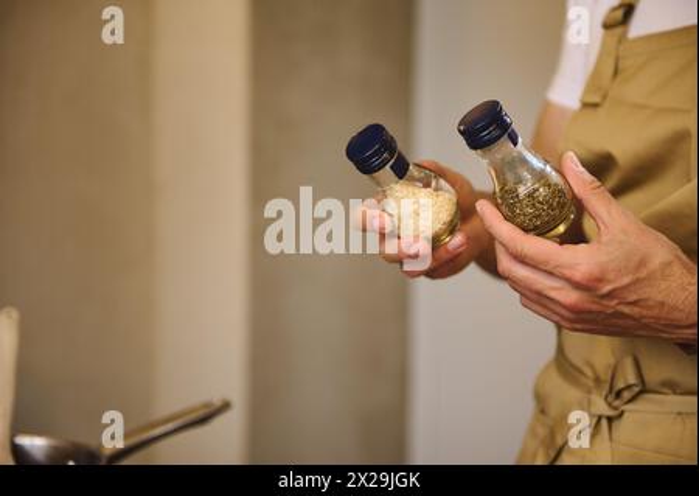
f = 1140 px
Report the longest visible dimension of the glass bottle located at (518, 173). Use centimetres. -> 10.9 centimeters
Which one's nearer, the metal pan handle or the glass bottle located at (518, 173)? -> the glass bottle
